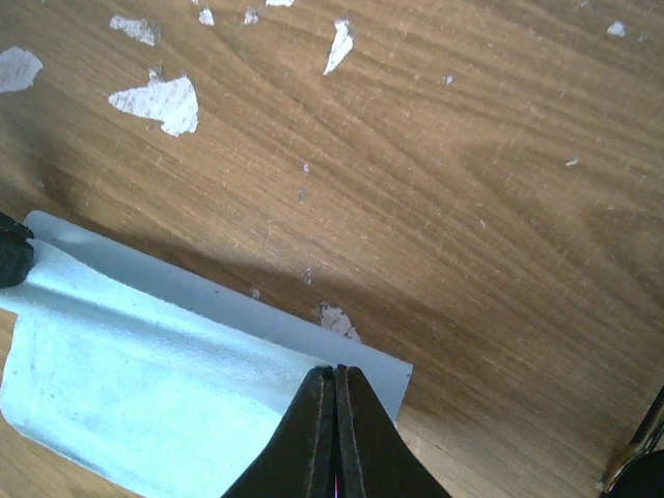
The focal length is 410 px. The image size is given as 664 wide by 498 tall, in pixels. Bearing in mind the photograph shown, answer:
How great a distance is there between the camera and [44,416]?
143 mm

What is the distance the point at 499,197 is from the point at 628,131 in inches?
1.36

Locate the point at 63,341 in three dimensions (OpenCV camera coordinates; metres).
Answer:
(-0.093, 0.032, 0.139)

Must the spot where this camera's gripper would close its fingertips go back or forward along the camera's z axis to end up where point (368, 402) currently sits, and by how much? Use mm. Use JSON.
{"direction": "back", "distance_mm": 22}

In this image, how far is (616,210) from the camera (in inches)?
4.05

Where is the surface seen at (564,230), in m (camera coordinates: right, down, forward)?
(0.061, -0.005, 0.106)

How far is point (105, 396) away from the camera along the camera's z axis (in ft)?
0.450

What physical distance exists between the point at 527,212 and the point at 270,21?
0.093m

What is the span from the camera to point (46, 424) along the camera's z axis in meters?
0.143

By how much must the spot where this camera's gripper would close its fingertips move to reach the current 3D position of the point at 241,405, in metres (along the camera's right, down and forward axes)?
(-0.029, 0.015, 0.030)

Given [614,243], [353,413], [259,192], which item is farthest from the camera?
[259,192]

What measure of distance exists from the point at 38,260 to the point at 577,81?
0.167 m

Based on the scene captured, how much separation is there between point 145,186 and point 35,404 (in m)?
0.089

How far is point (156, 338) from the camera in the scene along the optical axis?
128mm

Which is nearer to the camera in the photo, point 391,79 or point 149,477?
point 391,79

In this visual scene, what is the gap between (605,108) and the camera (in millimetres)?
103

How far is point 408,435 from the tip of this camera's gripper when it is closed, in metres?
0.037

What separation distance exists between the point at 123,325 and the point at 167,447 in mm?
43

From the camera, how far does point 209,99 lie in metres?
0.127

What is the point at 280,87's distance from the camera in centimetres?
12.1

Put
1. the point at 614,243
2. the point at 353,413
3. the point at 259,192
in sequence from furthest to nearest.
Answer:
the point at 259,192 > the point at 614,243 > the point at 353,413

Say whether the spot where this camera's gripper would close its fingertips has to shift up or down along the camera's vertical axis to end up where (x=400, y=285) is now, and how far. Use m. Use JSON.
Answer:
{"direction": "up", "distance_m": 0.023}

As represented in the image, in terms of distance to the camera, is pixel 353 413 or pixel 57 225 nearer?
pixel 353 413

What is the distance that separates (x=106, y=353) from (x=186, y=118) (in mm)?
82

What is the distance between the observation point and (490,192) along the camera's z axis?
0.110 meters

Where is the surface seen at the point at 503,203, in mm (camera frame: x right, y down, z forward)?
(46, -13, 109)

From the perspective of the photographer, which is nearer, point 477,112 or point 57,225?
point 477,112
